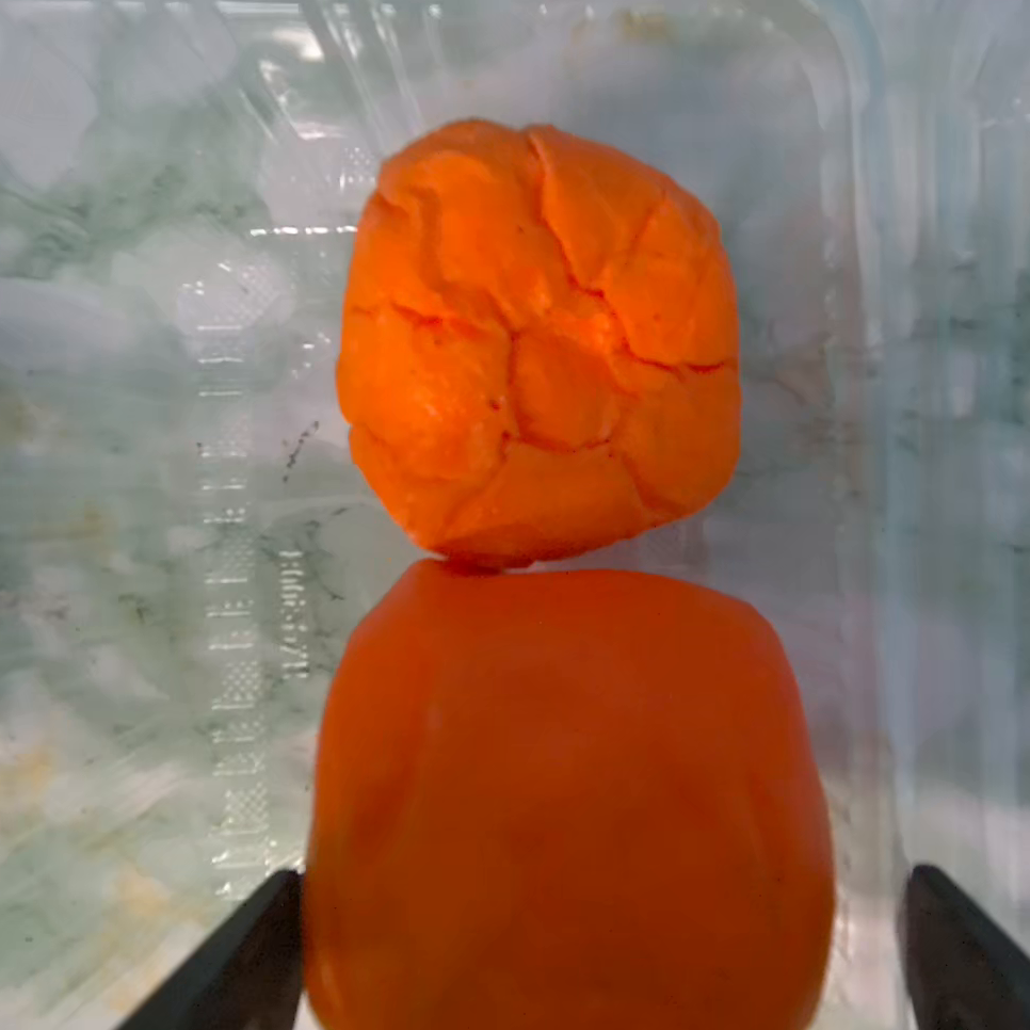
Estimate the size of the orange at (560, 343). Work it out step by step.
Actual size ~ 5.6 cm
Edge pixels: (341, 343), (737, 343)
Size in the image = 737 - 341 = 396 px
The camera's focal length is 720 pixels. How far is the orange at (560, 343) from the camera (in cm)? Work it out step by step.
Distance from the camera = focal length * actual size / size in the image = 720 * 5.6 / 396 = 10.2 cm
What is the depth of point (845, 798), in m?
0.142
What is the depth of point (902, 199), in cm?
14.0
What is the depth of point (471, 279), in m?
0.097
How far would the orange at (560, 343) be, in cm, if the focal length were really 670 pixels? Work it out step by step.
Distance from the camera = focal length * actual size / size in the image = 670 * 5.6 / 396 = 9.5 cm
